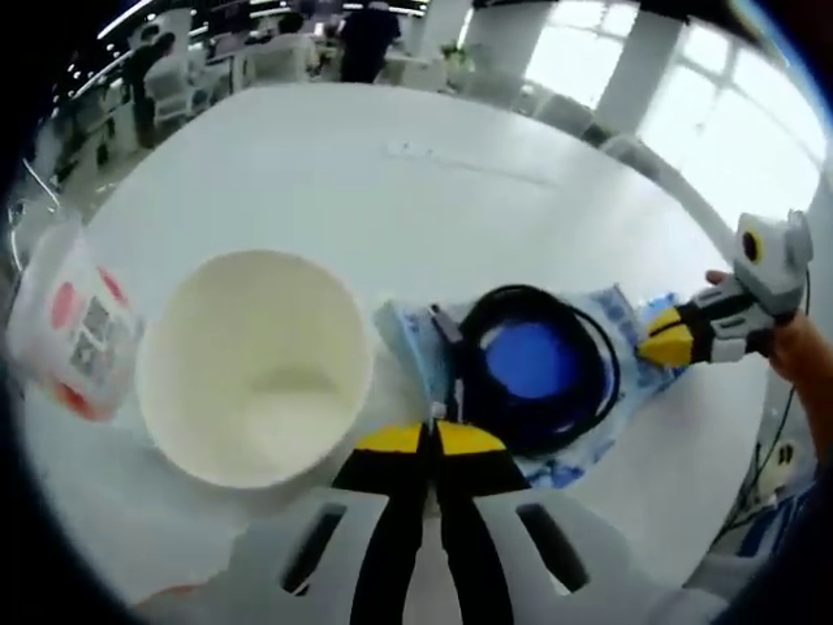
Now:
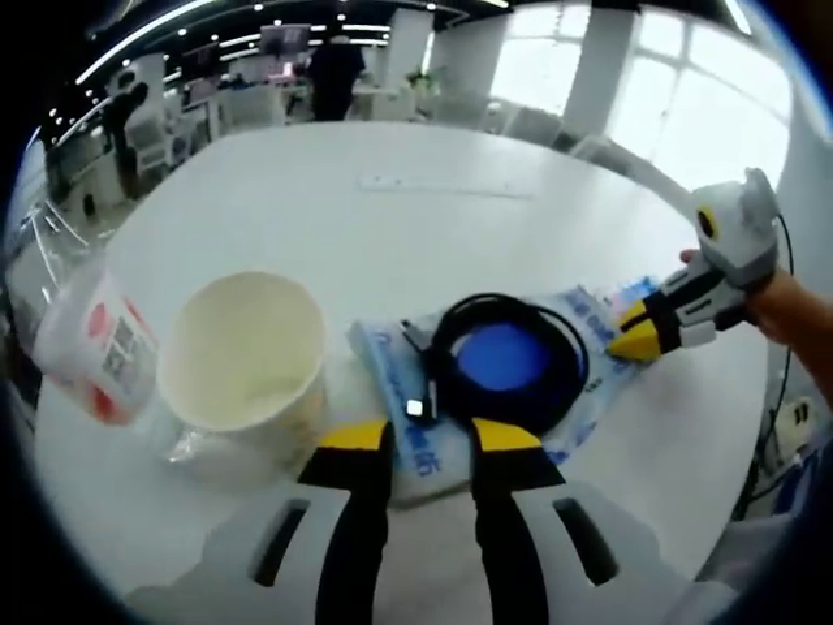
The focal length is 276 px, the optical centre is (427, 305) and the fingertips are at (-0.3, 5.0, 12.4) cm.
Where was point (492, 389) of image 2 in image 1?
[519, 396]
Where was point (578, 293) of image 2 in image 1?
[613, 294]
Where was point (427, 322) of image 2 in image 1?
[457, 310]
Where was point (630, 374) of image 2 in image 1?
[654, 389]
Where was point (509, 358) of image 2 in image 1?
[537, 362]
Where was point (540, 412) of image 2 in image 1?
[566, 426]
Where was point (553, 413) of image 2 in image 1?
[578, 428]
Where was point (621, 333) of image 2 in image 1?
[650, 339]
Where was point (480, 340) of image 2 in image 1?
[509, 337]
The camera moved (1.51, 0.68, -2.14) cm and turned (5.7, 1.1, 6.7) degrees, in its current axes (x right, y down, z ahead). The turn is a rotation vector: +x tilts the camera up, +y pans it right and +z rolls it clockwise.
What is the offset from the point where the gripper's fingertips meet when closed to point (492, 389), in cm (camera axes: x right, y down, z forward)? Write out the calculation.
In image 1: (519, 396)
Lens distortion: too large to triangulate
Depth by eye ≈ 15.2 cm
Right of the camera ≈ 3.7 cm
Down from the camera ≈ 4.9 cm
Offset = (right, down, depth) - fingertips = (3.7, 4.9, 15.2) - (-0.3, 5.0, 12.4) = (4.0, -0.1, 2.8) cm
If I closed now, would that point be between the fingertips? no
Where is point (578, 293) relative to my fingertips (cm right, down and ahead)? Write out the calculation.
In image 1: (613, 294)
Lens distortion: too large to triangulate
Depth by eye ≈ 23.3 cm
Right of the camera ≈ 14.2 cm
Down from the camera ≈ -1.2 cm
Offset = (right, down, depth) - fingertips = (14.2, -1.2, 23.3) - (-0.3, 5.0, 12.4) = (14.5, -6.2, 10.9) cm
If I closed now, would that point be between the fingertips? no
